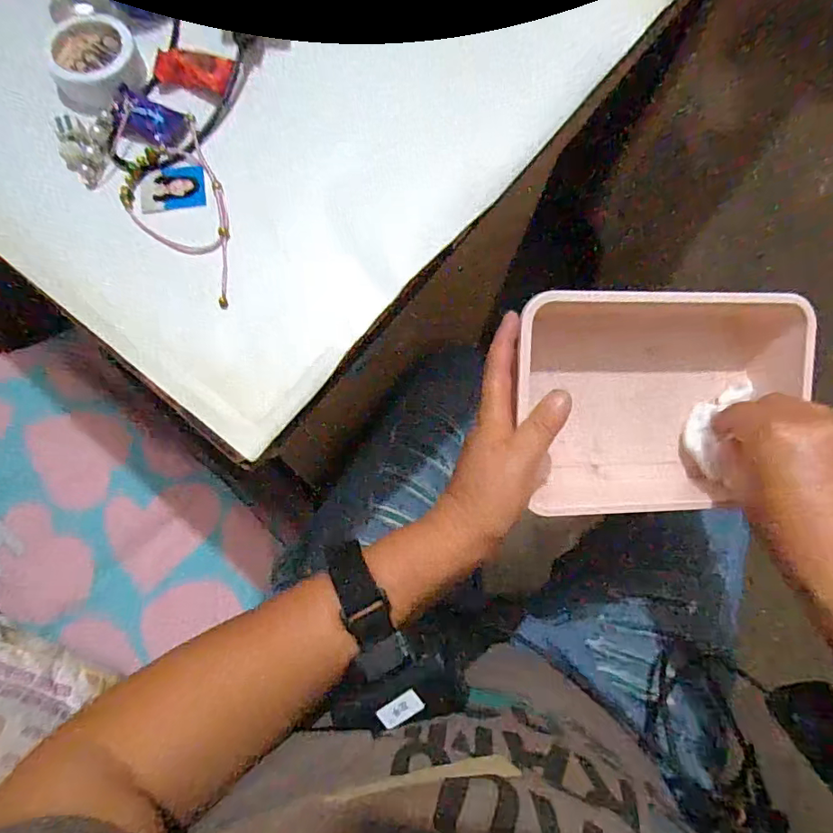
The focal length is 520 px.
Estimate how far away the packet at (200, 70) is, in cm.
31.2
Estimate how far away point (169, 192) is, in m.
0.298
